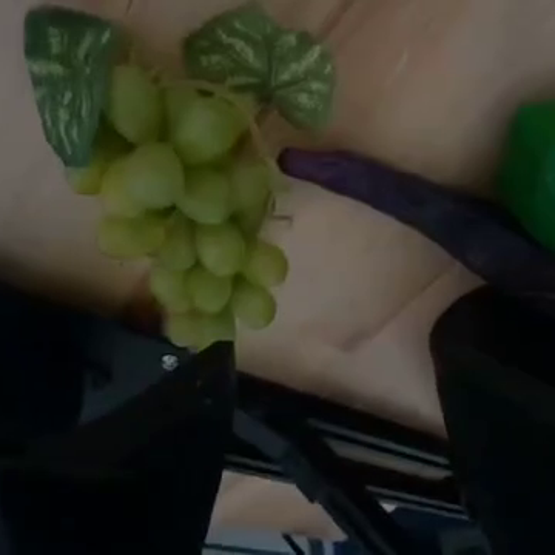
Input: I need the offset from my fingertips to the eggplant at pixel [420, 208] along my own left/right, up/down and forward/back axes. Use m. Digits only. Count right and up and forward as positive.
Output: 0.044, 0.009, 0.130
